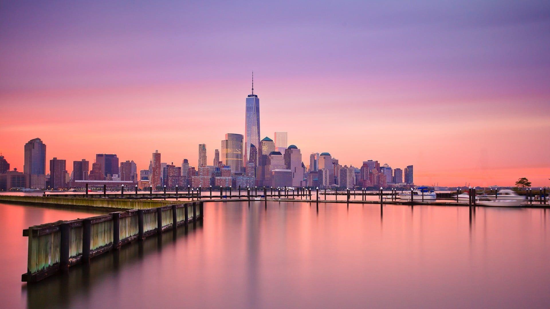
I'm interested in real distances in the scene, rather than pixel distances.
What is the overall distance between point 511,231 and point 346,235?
10.9 metres

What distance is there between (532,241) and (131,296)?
837 inches

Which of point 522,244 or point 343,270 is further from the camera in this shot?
point 522,244

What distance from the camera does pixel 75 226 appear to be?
49.1ft

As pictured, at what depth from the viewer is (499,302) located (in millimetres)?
11578

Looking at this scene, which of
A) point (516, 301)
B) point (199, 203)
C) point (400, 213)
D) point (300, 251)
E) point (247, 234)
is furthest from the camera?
point (400, 213)

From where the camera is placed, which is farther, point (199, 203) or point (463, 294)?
point (199, 203)

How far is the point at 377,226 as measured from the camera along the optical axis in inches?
1266

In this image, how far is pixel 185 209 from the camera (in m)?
31.9

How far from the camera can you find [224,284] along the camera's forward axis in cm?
1359

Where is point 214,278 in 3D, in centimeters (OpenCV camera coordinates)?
(-192, 396, 1459)

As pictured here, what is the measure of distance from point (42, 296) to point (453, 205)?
52.4m

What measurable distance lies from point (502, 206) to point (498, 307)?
162ft

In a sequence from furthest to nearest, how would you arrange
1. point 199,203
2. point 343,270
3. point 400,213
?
point 400,213, point 199,203, point 343,270

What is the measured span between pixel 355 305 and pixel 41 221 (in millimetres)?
34678

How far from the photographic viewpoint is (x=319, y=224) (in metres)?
33.4

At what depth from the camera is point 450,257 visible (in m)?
18.6

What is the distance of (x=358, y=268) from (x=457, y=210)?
3662cm

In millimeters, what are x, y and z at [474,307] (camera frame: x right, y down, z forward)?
(4796, 3700, 11000)

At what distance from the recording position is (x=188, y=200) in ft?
218

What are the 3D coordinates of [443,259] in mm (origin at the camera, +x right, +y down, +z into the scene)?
(6589, 4126, 17859)

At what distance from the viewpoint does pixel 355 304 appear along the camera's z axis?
11.3 m

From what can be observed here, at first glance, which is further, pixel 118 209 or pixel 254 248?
pixel 118 209
